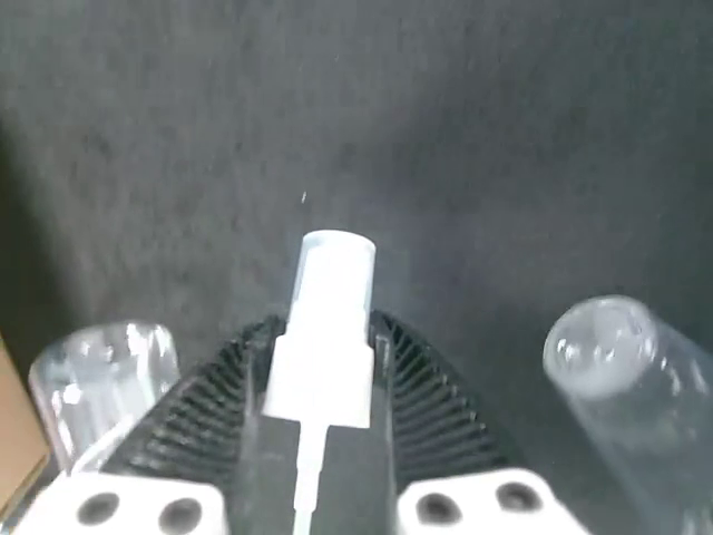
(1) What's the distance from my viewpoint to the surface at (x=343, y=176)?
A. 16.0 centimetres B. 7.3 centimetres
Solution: A.
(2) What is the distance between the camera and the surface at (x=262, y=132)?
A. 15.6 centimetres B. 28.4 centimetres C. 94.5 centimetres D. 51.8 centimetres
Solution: A.
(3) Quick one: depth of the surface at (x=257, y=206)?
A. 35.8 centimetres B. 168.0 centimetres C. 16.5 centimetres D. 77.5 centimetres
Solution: C.
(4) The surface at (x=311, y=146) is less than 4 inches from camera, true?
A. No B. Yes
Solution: A.
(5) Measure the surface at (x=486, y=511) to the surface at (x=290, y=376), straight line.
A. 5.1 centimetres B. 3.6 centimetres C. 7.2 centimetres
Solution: A.
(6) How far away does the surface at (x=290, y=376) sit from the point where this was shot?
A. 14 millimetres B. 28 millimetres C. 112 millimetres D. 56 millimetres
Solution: C.
